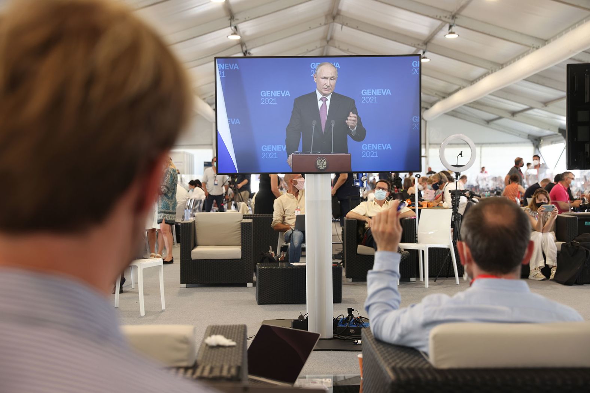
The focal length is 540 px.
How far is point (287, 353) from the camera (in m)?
2.340
